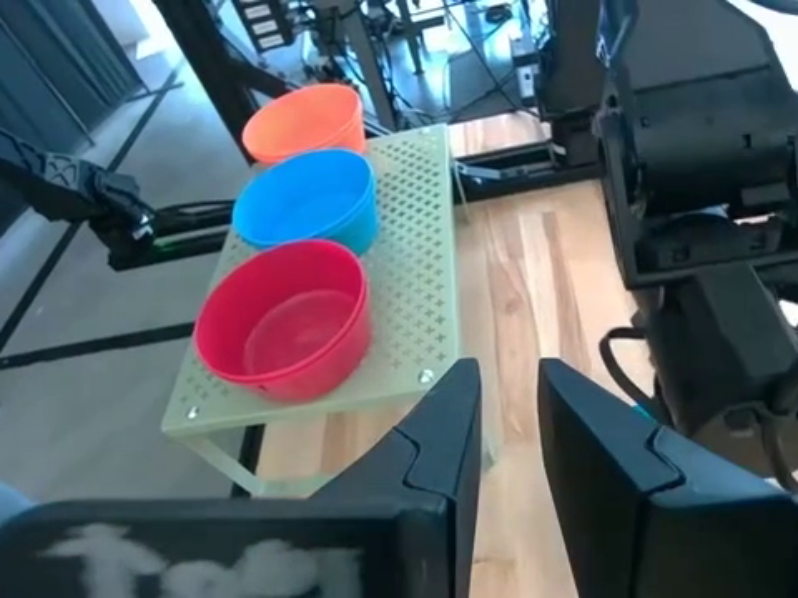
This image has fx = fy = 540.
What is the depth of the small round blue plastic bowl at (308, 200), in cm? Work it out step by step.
Real span ≈ 11.3 cm
Opposite edges: (241, 196), (375, 202)
Span in pixels = √((375 − 241)² + (202 − 196)²) = 134 px
Distance = focal length × real span ÷ span in pixels = 540 × 11.3 ÷ 134 = 45.5 cm
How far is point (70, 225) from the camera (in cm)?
252.9
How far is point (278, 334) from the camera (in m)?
0.399
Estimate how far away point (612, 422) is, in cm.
7.8
